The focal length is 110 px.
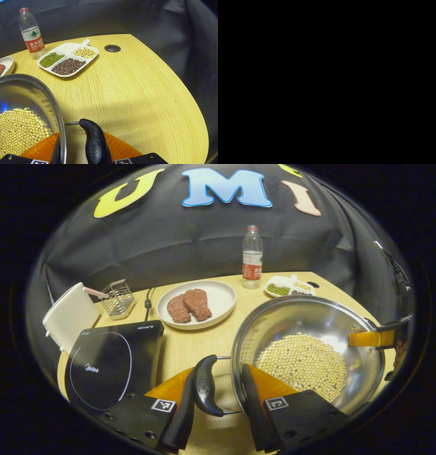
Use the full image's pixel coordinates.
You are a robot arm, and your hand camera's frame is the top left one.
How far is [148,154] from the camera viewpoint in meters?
0.070

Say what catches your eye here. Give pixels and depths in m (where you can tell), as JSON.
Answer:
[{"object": "water bottle", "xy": [30, 37]}, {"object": "divided bean tray", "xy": [67, 60], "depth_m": 0.278}]

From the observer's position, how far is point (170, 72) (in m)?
0.268

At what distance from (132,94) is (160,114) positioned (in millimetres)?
72

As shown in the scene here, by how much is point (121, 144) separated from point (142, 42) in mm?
527

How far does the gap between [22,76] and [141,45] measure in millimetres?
384

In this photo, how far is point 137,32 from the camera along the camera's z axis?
0.465m

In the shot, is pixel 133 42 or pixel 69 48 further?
pixel 133 42

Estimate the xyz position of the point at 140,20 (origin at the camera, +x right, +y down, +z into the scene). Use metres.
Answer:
(0.171, -0.316, 0.421)

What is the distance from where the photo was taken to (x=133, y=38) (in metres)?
0.425

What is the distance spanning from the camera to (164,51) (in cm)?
50.1

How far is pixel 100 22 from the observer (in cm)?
40.0

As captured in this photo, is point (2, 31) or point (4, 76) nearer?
point (4, 76)

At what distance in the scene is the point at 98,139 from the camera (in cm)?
9.6

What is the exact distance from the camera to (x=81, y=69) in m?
0.266

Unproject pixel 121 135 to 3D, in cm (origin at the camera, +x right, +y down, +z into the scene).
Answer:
(2.5, 9.1, 14.9)

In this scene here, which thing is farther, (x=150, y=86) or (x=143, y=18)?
(x=143, y=18)

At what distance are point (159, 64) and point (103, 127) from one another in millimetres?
250
